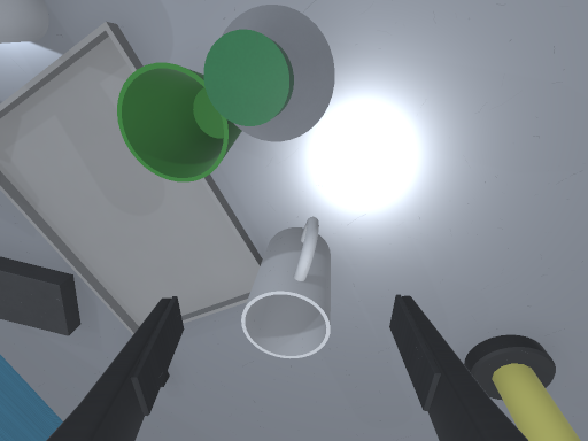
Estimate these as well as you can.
Of the mug at (289, 315) and the box at (38, 296), which is a longer way from the camera? Depth comparison of the mug at (289, 315) and the box at (38, 296): the farther is the box.
What's the front-to-back distance from the bottle at (264, 76) to the tray at (114, 196), relative to the camera? The range offset of the tray at (114, 196) beyond the bottle at (264, 76) is 8.7 inches.
How far off is the cup at (172, 123) from whoever took this picture? Measured from the camera, the cup at (172, 123) is 9.6 inches away.
Does the point at (547, 100) lie beyond 20 inches of the camera? (yes/no) no
Which is closest to the camera between the point at (493, 393) and the point at (487, 35)? Of the point at (493, 393) and the point at (487, 35), the camera is closer to the point at (487, 35).
Quick one: depth of the point at (446, 160)? The point at (446, 160) appears at a camera distance of 10.6 inches.
Distance of the point at (231, 108) from the lens? In this image, the depth of the point at (231, 108) is roughly 4.2 inches.
